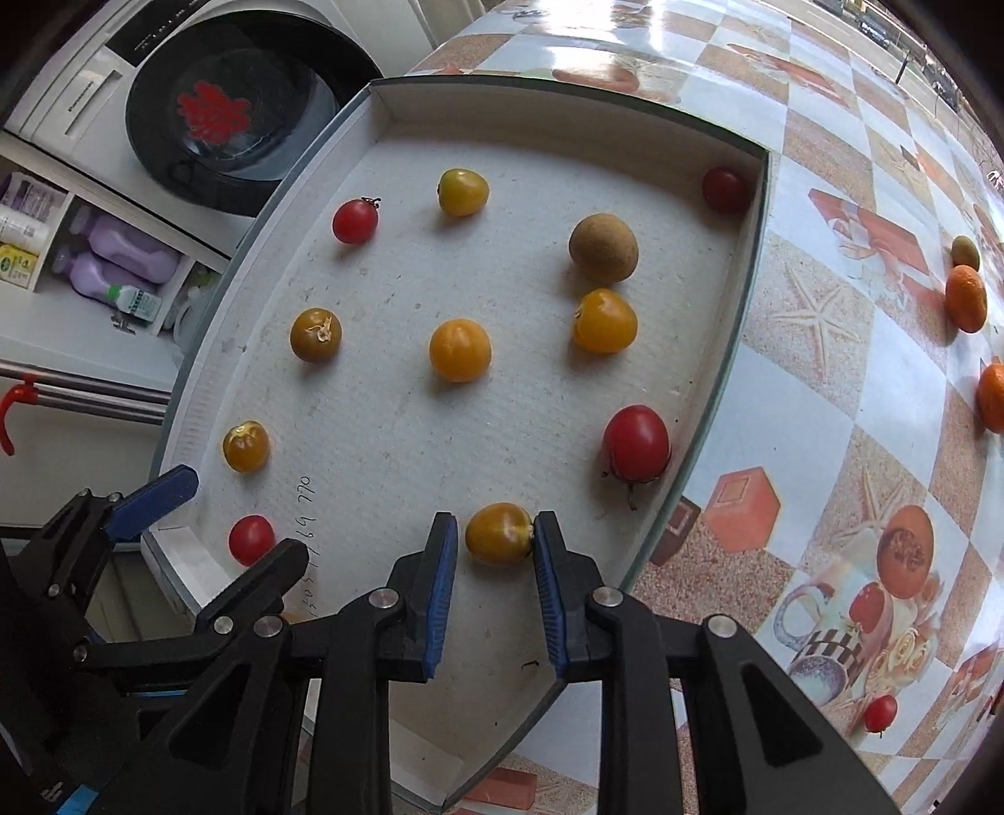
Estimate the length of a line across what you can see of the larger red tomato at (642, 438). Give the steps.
Real size ≈ 2.3 cm
Opposite edges: (612, 476), (660, 417)
Size in the image = √((660 − 612)² + (476 − 417)²) = 76 px
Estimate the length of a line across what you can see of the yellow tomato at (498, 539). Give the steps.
Real size ≈ 2.0 cm
Opposite edges: (498, 503), (498, 564)
Size in the image = 564 − 503 = 61 px
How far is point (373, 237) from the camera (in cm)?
16.0
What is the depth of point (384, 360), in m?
0.15
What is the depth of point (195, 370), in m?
0.15
